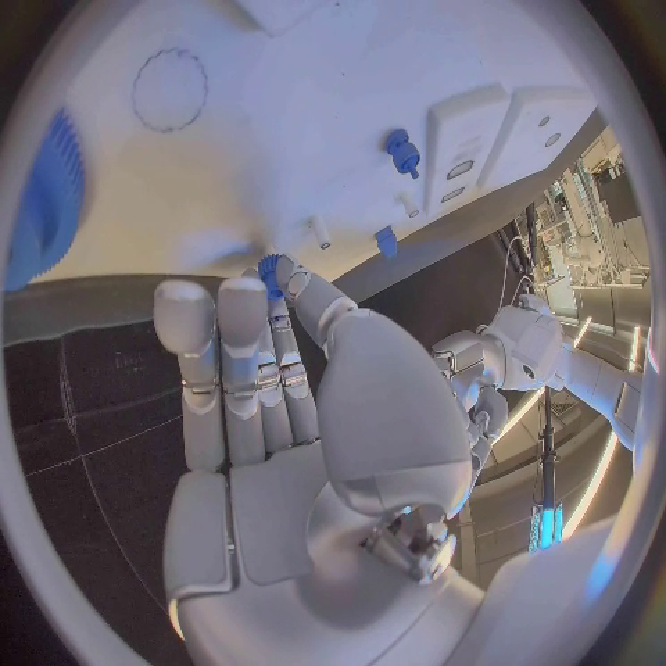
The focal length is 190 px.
- What's the range from the camera to the point at column 429, row 154 (mm)? A rough figure will do.
- Approximately 89 mm.
- Give the depth of the point at column 283, row 196 relative to the camera. I need it in mm. A rough figure will do.
- Roughly 91 mm.
- How far is the point at column 322, row 165 from me, looking through this camera (mm)? A rough figure will do.
- Around 81 mm.
- Looking at this photo, is the point at column 322, row 142 or the point at column 482, row 282 farther from where the picture was taken?
- Looks like the point at column 482, row 282.
